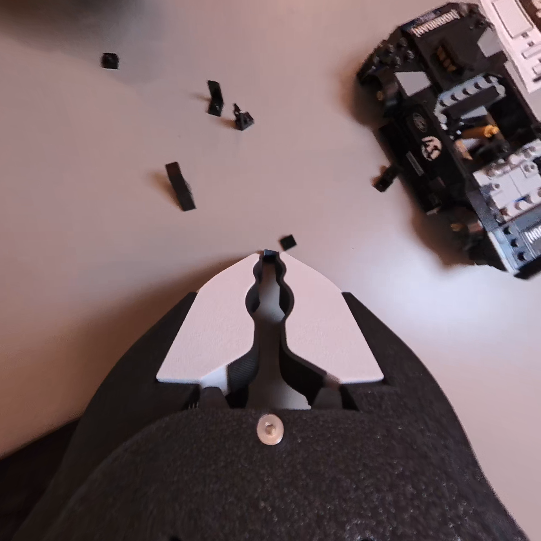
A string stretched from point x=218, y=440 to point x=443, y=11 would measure 23.2 centimeters.
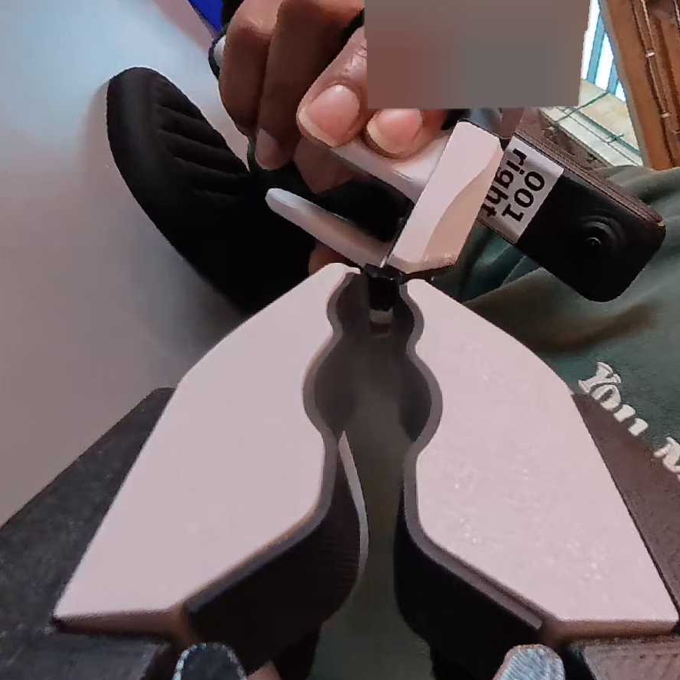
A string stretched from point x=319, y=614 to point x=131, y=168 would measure 24.3 centimeters.
